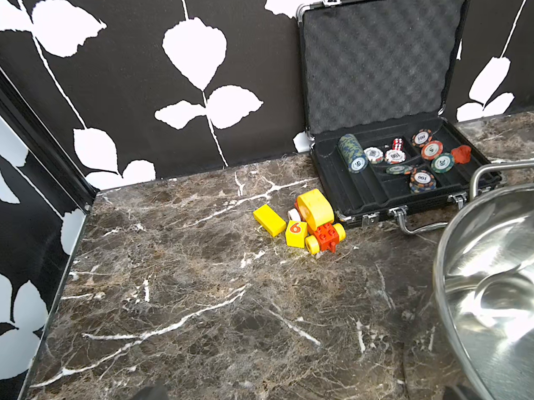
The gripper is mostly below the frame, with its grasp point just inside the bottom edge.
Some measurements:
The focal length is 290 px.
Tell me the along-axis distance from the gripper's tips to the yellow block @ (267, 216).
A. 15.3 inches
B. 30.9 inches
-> A.
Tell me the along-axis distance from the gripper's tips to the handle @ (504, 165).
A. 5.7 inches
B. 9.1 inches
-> B.
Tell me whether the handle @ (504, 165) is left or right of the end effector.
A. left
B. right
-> B.
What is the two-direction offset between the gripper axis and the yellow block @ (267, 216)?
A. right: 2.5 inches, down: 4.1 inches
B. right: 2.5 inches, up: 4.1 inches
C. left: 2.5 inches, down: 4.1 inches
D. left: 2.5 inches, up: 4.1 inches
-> C.
